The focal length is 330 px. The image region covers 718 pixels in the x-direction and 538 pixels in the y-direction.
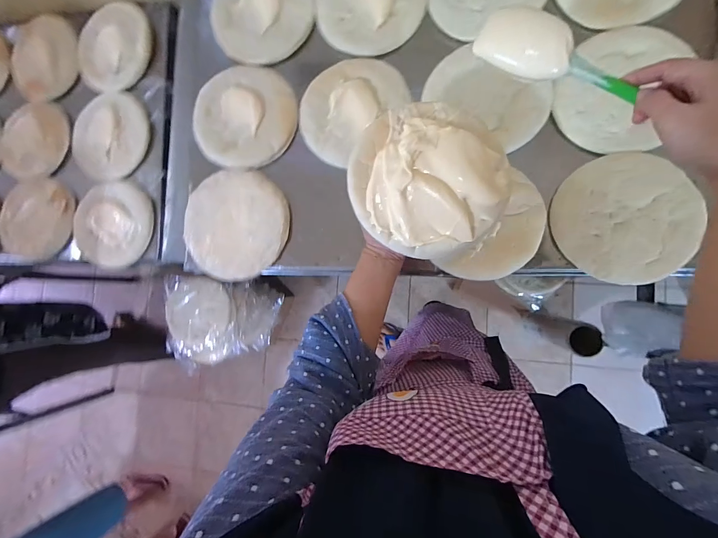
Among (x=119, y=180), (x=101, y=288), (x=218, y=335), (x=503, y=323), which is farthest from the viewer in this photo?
(x=101, y=288)

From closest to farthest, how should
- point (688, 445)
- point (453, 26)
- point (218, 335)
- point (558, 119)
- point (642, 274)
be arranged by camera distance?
point (688, 445), point (642, 274), point (558, 119), point (453, 26), point (218, 335)

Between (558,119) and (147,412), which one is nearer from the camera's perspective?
(558,119)

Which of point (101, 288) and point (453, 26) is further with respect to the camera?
point (101, 288)

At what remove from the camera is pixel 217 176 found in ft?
2.001

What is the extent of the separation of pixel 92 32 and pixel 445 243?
3.230 ft

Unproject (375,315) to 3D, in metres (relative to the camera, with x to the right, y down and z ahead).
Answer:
(0.020, 0.058, 0.408)

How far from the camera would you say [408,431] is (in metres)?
0.230

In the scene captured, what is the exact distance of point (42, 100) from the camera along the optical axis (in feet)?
2.639

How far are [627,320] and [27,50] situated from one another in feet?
5.044

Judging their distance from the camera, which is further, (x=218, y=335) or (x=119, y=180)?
(x=218, y=335)

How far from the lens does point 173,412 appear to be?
153.2cm

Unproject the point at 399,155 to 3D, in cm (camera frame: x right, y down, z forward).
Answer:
(5.0, -13.9, 40.1)

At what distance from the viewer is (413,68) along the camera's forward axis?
61.8 cm

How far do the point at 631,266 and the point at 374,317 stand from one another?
40.6cm

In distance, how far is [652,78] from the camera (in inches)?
11.41

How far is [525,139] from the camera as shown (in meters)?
0.555

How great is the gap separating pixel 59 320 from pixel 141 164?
51.3cm

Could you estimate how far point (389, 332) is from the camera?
1.302 meters

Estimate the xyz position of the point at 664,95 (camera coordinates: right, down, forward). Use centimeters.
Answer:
(25.5, -14.4, 27.4)

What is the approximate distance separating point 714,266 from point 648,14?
0.506 metres

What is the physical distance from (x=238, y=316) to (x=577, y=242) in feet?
2.872

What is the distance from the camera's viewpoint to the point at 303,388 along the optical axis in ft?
1.120
